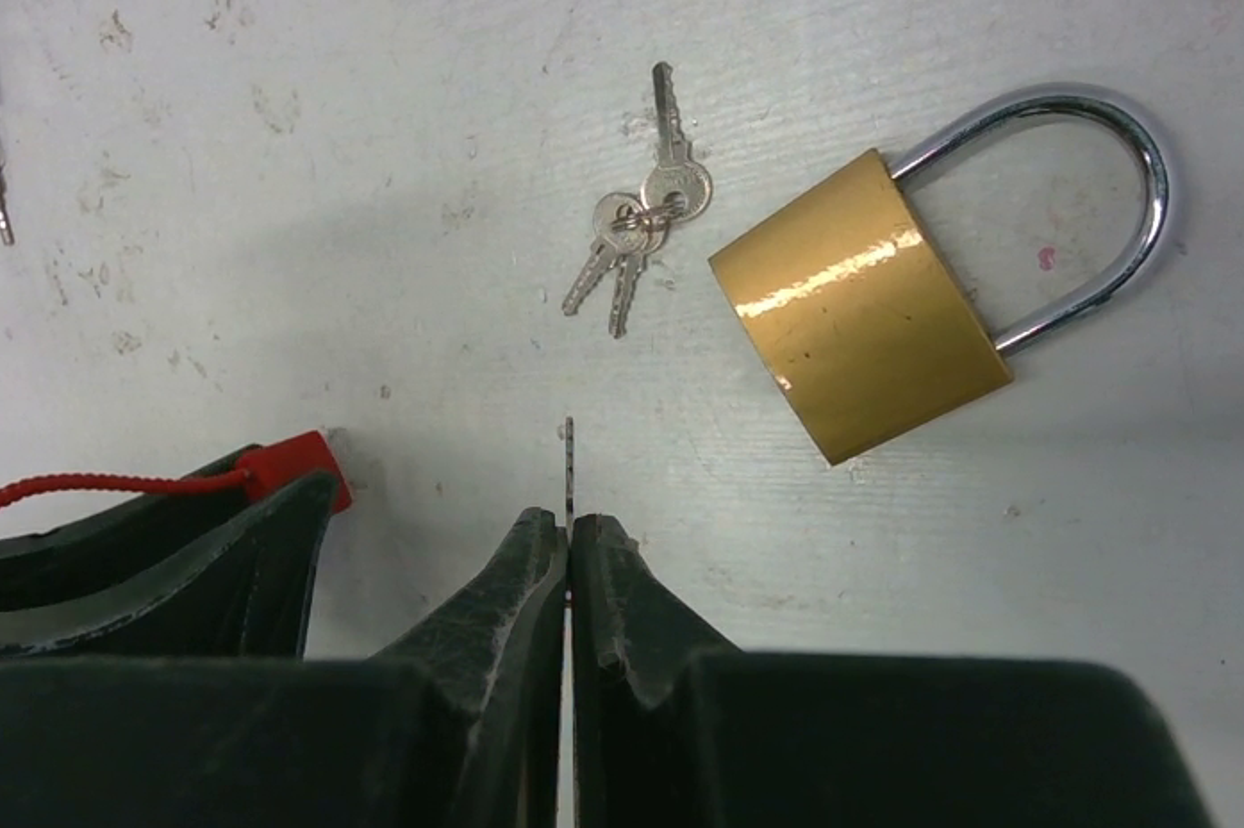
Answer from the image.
If objects in the photo were listed from top to bottom, which of the brass padlock or the curved silver shackle would come later?
Answer:
The brass padlock
To slide the thin key at pixel (618, 241) horizontally in the image until it touches the curved silver shackle, which way does the thin key at pixel (618, 241) move, left or right?
Answer:
Right
Would the curved silver shackle mostly fit inside a crop of the image's right half?
Answer:
Yes
After applying np.flipud to the image, which would appear higher, the curved silver shackle or the brass padlock?
Answer:
The brass padlock
If every pixel's y were replaced by height minus y, which side would the brass padlock land on, left or right?
Answer:
Right
